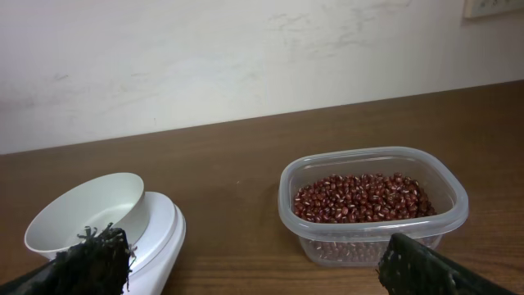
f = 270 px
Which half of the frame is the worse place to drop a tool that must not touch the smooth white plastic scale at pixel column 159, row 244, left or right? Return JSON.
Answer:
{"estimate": "left"}
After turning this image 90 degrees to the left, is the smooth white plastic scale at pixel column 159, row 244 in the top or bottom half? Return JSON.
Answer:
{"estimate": "bottom"}
